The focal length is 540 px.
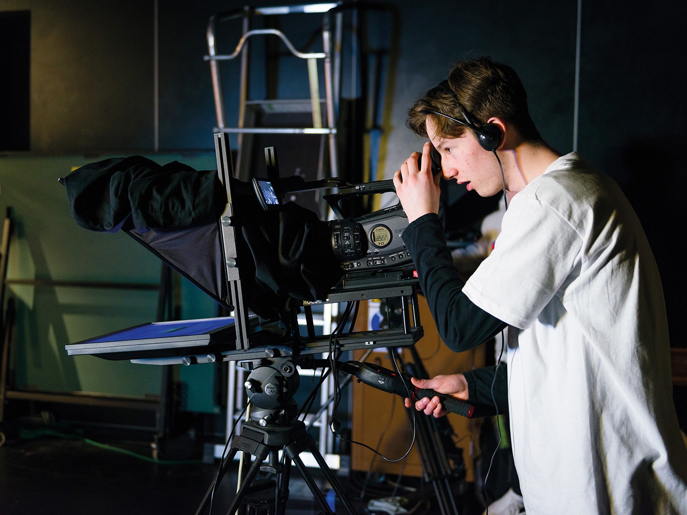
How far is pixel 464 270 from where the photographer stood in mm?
2399

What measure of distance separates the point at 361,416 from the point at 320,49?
183 centimetres

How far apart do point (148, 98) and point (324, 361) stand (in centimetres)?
232

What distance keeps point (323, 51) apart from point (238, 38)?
479mm

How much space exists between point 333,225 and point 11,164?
2586 millimetres

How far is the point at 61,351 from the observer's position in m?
2.88

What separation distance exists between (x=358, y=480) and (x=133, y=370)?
4.18 ft

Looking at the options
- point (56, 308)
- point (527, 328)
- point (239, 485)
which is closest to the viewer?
point (527, 328)

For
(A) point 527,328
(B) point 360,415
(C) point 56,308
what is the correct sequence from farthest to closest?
(C) point 56,308
(B) point 360,415
(A) point 527,328

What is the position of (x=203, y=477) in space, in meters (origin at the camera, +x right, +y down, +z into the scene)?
(-0.64, 1.01, 2.45)

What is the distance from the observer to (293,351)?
106cm

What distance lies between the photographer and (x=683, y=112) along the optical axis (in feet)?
7.40

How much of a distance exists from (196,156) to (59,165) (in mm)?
797

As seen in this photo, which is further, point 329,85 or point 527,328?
point 329,85

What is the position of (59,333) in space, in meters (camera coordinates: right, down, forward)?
(-1.52, 0.41, 2.85)

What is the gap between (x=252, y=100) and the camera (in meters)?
2.77

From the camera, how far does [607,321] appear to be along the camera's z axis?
0.81 m

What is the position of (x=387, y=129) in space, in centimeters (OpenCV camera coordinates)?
(22, -65, 271)

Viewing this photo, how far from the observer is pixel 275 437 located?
1.06 meters

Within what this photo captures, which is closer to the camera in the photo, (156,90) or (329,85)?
(329,85)

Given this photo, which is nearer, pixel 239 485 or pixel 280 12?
pixel 239 485

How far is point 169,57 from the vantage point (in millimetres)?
2898

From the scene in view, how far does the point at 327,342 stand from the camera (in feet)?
3.51
